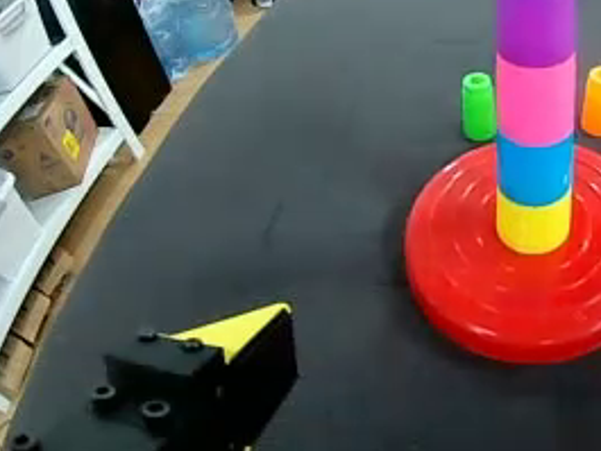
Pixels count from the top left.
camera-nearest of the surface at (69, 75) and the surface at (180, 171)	The surface at (180, 171).
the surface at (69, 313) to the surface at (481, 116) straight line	39.4 cm.
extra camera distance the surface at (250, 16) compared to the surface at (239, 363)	218.2 cm.
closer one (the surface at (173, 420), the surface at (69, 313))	The surface at (173, 420).
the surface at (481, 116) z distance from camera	35.2 cm.
